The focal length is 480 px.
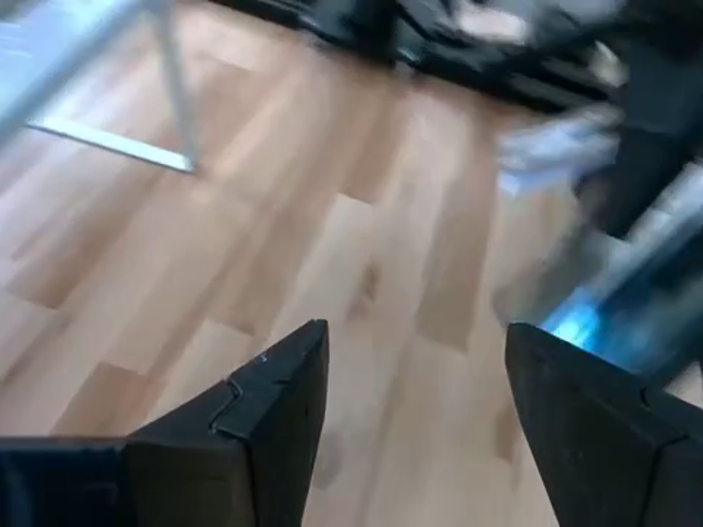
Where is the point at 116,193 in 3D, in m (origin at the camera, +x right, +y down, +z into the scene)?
(-0.180, -0.053, 0.372)

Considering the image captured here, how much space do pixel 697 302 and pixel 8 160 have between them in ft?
1.481

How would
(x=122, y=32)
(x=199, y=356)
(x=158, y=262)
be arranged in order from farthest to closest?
(x=158, y=262) → (x=199, y=356) → (x=122, y=32)

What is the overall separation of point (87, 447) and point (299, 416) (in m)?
0.047

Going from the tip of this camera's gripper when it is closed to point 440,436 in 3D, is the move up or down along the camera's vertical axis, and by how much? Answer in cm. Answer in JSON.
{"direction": "down", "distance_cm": 9.1}

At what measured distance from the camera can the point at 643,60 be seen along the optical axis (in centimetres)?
15.6

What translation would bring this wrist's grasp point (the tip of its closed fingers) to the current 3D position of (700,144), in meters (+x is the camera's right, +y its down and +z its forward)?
(0.095, -0.058, 0.034)

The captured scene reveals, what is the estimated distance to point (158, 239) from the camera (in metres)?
0.355

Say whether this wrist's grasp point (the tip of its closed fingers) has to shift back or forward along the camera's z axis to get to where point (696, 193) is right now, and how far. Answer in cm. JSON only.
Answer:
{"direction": "forward", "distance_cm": 3.7}

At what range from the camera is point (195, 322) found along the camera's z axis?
12.67 inches

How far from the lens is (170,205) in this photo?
0.373 metres

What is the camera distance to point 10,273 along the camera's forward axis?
1.066 ft

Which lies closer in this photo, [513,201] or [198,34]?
[513,201]

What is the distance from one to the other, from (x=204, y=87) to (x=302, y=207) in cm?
16.9

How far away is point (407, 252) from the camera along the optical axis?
1.236 ft

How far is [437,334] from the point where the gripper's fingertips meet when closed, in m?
0.237

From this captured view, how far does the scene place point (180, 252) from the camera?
1.150 ft

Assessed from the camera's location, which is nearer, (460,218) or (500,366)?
(500,366)

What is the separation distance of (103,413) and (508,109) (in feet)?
1.505

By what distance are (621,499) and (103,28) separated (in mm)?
278

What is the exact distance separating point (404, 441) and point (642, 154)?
8.47 inches

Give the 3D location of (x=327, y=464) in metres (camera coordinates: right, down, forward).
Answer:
(-0.014, 0.120, 0.282)

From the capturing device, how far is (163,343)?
0.311 meters

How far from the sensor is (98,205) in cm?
36.4

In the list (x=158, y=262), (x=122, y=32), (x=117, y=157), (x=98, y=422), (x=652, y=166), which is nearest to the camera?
(x=652, y=166)

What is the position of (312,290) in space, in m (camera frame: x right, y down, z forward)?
(-0.028, 0.020, 0.347)

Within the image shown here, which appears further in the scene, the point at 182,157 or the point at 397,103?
the point at 397,103
